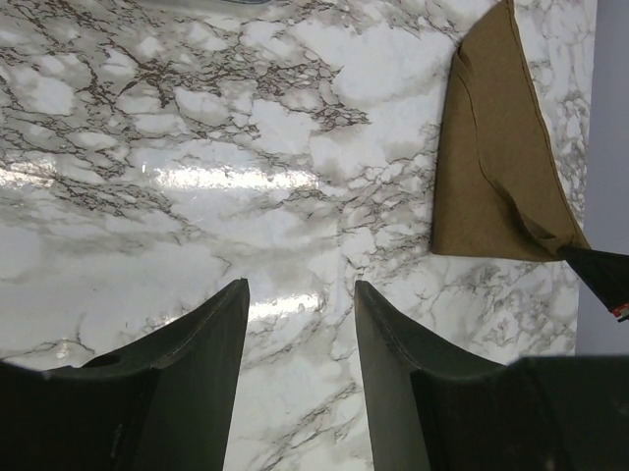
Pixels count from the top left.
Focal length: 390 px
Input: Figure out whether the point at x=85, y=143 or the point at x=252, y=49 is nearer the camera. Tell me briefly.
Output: The point at x=85, y=143, by the look of it.
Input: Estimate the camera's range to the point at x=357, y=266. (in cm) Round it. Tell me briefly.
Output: Roughly 38cm from the viewpoint.
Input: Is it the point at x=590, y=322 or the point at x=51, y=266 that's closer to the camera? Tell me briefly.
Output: The nearer one is the point at x=51, y=266.
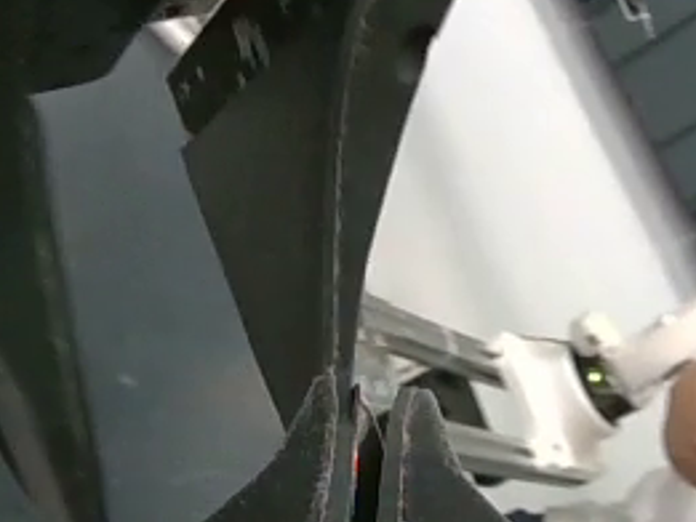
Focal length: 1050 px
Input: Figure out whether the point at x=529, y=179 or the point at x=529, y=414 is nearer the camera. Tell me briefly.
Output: The point at x=529, y=414, by the look of it.
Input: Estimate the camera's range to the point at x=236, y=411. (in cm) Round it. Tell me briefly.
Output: Roughly 70cm from the viewpoint.
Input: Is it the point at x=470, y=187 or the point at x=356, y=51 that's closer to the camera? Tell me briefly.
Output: The nearer one is the point at x=356, y=51.
